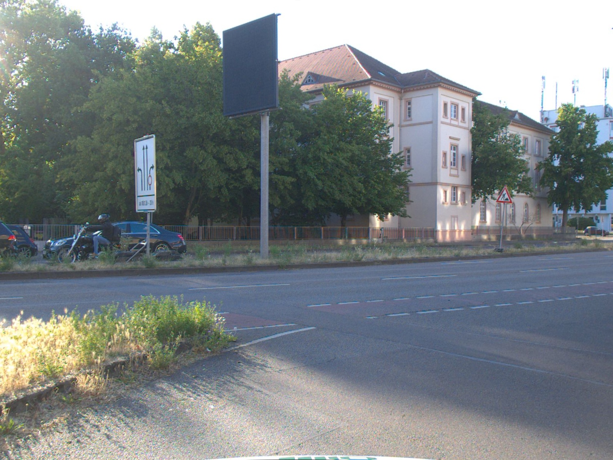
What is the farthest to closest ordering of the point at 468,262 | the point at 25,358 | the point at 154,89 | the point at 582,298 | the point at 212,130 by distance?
1. the point at 154,89
2. the point at 212,130
3. the point at 468,262
4. the point at 582,298
5. the point at 25,358

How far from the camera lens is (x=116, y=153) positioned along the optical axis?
32.8 metres

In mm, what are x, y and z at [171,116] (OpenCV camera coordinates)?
(-7450, -5951, 33820)

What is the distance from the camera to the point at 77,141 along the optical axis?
3742 centimetres

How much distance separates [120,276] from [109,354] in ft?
32.7

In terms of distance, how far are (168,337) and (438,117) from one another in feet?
156

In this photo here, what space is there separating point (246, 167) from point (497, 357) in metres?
33.1

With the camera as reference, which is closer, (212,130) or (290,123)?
(212,130)

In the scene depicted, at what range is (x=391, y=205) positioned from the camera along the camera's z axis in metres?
44.6

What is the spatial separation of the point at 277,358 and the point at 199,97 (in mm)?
30359

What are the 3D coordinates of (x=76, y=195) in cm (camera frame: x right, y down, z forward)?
(-1239, -177, 3316)

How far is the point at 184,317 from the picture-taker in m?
7.60

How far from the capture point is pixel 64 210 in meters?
40.6

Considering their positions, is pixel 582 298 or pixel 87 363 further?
pixel 582 298

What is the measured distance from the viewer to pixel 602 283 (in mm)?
16363

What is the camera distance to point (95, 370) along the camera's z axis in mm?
5704

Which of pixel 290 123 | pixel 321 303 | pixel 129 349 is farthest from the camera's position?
pixel 290 123

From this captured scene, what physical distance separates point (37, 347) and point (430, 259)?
19083 mm

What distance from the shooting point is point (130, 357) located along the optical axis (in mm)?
6349

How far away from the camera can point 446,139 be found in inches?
2097

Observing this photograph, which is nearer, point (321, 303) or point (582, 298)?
point (321, 303)

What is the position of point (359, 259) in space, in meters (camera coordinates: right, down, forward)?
(1.81, 0.96, 21.02)

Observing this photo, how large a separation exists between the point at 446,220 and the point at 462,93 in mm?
11035
